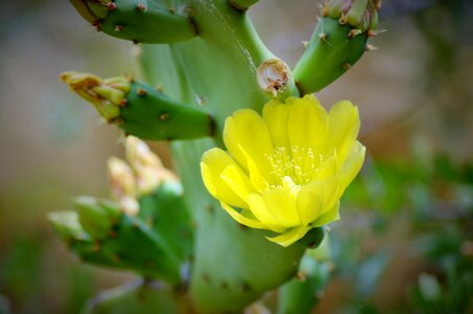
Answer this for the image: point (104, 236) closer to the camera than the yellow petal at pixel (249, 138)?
No.
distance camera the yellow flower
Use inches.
14.0 inches.
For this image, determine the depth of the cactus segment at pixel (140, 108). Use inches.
14.9 inches.
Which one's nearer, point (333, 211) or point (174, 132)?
Point (333, 211).
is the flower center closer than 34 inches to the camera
Yes.
